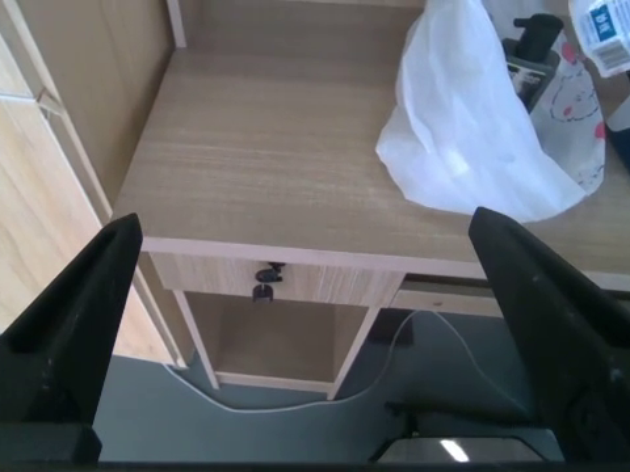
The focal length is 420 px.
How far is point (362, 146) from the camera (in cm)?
49.1
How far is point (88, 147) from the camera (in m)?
0.44
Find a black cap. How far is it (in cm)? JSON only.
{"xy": [545, 25], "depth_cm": 40.1}
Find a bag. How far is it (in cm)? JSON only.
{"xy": [463, 152], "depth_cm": 39.3}
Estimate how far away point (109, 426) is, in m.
0.98
